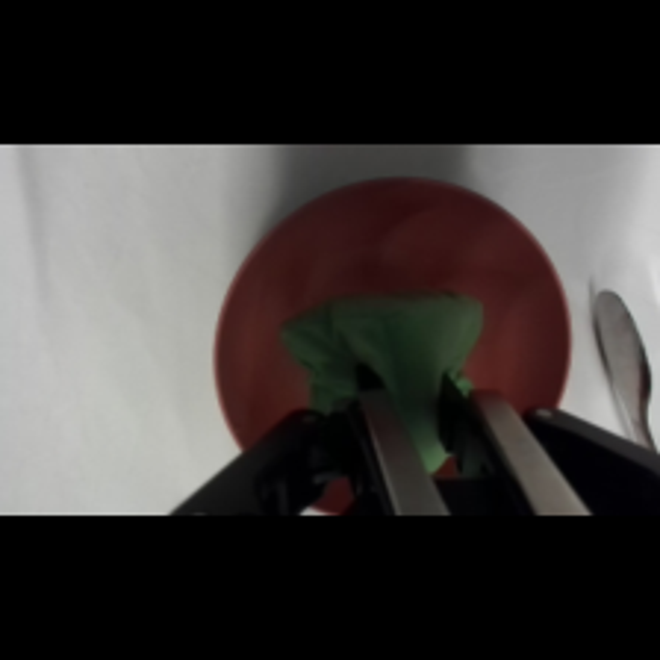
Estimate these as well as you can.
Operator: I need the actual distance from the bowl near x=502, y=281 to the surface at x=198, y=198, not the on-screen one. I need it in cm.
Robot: 17.5 cm
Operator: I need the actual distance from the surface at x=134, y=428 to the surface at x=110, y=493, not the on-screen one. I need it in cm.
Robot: 5.3 cm
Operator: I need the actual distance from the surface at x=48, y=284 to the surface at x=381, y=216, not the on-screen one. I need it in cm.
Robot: 19.9 cm
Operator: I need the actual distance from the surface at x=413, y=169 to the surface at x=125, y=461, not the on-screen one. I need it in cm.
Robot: 26.4 cm
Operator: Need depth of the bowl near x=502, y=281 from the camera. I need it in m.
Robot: 0.187 m
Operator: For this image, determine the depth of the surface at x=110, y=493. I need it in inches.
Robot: 9.7 in
